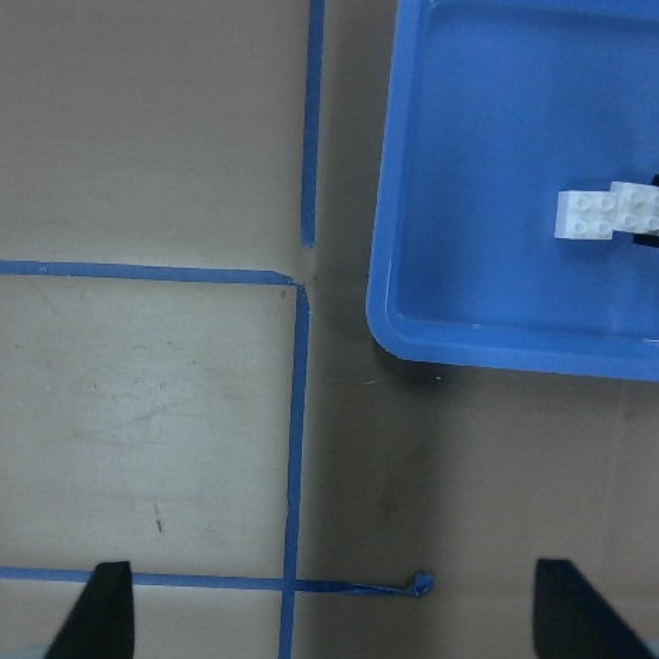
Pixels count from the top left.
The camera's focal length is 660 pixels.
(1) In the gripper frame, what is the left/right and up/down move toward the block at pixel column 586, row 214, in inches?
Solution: right: 7.5 in / up: 4.2 in
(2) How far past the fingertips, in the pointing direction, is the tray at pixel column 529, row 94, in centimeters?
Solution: 30.7 cm
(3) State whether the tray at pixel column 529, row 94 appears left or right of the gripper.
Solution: right
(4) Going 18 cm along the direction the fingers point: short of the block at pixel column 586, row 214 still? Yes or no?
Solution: yes
